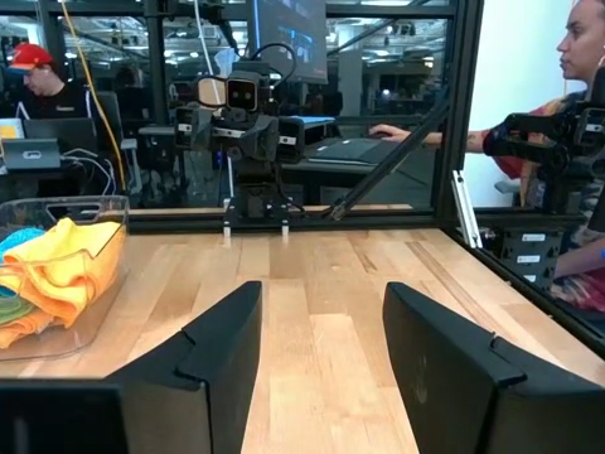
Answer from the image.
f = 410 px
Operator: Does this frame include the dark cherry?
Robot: No
Operator: How far off is the table near 475,303 from whoever took this picture? If something is missing from the image, reply "missing".
Robot: 0.51 m
Operator: What depth would a depth sensor at the camera report for point 90,33?
Robot: 2.31 m
